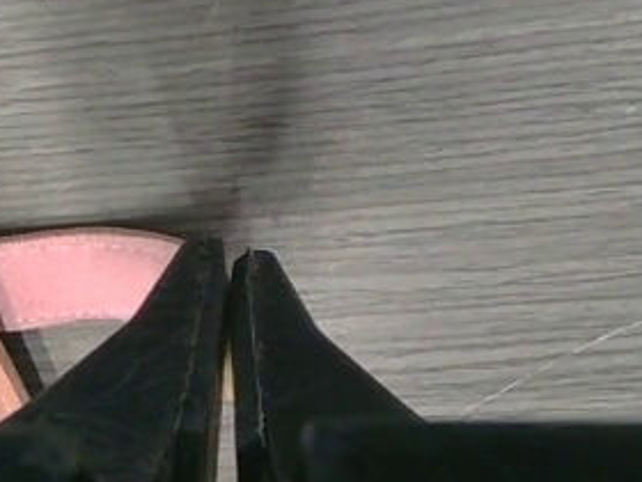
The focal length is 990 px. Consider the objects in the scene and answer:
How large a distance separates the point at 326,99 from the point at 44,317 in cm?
6.6

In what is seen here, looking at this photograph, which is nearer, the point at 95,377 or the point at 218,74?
the point at 95,377

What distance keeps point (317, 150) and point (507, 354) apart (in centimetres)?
5.9

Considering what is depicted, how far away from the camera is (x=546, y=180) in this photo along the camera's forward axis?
157 mm

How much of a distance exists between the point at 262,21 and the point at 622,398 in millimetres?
106

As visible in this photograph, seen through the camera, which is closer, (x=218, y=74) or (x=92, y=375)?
(x=92, y=375)

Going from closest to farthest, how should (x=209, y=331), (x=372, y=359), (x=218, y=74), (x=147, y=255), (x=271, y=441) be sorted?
1. (x=271, y=441)
2. (x=209, y=331)
3. (x=218, y=74)
4. (x=147, y=255)
5. (x=372, y=359)

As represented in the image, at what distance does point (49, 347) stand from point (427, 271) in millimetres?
71

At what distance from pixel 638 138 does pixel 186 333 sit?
8.0 cm

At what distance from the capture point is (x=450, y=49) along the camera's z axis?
0.139 m

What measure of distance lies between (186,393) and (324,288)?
0.274 ft

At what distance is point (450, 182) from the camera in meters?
0.157

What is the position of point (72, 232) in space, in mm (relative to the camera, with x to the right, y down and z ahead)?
(-41, -1, 162)

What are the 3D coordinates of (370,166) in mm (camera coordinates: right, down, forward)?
(7, -12, 154)

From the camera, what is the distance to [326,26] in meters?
0.136

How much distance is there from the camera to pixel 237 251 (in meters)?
0.167

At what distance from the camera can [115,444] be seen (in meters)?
0.077

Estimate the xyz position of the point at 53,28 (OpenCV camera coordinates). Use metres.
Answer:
(-0.038, -0.030, 0.136)

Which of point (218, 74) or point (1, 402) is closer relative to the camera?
point (218, 74)

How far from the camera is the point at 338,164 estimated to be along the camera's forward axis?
154 millimetres

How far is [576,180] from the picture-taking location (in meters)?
0.157

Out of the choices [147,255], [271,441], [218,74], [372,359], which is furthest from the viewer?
[372,359]

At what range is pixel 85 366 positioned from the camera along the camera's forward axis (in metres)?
0.096
